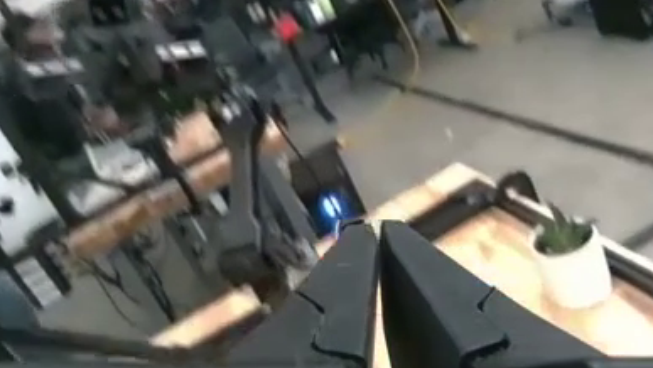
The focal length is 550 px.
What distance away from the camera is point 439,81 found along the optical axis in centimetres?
441.6

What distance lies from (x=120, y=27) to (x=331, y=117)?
4306 mm

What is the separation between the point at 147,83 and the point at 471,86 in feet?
12.117

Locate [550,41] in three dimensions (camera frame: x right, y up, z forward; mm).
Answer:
(1699, 1081, 4072)

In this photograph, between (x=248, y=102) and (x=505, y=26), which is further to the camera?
(x=505, y=26)

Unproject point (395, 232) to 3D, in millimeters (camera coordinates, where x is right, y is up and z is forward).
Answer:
(12, -9, 100)

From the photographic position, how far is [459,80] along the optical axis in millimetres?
4227

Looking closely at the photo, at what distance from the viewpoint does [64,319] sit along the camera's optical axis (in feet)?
6.311

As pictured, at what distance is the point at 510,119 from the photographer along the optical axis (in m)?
3.226

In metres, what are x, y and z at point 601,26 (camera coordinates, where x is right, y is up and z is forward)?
(1.841, 1.056, 3.581)

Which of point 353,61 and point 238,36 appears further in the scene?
point 353,61

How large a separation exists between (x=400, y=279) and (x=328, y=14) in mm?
4738

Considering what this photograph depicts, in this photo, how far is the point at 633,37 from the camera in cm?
336.0

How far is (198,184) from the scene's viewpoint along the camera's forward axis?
1763mm

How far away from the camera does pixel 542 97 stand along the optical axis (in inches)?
129.33

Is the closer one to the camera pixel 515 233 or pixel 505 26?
pixel 515 233

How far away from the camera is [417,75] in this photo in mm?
4786

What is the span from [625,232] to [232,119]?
166.0 cm

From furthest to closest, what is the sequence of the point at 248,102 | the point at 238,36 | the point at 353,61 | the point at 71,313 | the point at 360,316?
the point at 353,61 → the point at 238,36 → the point at 71,313 → the point at 248,102 → the point at 360,316

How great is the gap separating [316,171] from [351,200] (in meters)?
0.209

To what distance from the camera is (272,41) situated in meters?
4.642

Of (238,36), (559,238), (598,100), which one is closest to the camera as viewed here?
(559,238)

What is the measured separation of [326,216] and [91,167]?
0.929 metres
